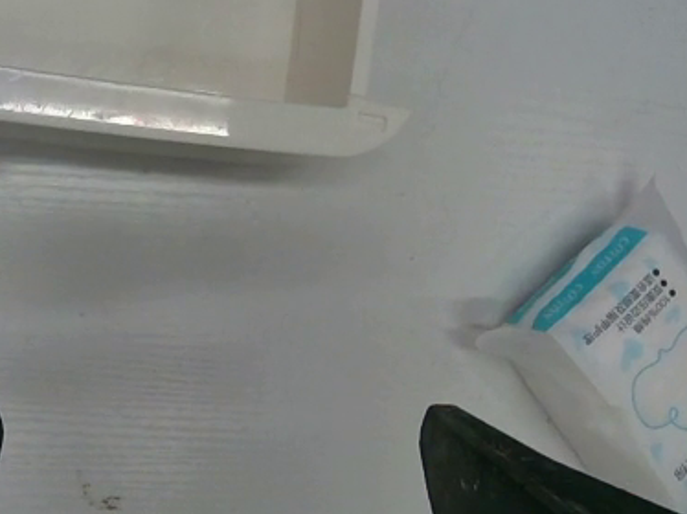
Along where the gripper points, the separation between its tips and the white packet at column 658, row 380 is 8.2 cm.
The lateral shift required before the jaws line up with the open drawer at column 26, row 87 is 4.9 cm left.
In the left-right direction, the white packet at column 658, row 380 is displaced from the claw by 17.0 cm right.
Along the gripper's pointing direction, the open drawer at column 26, row 87 lies ahead of the fingertips by 8.3 cm.
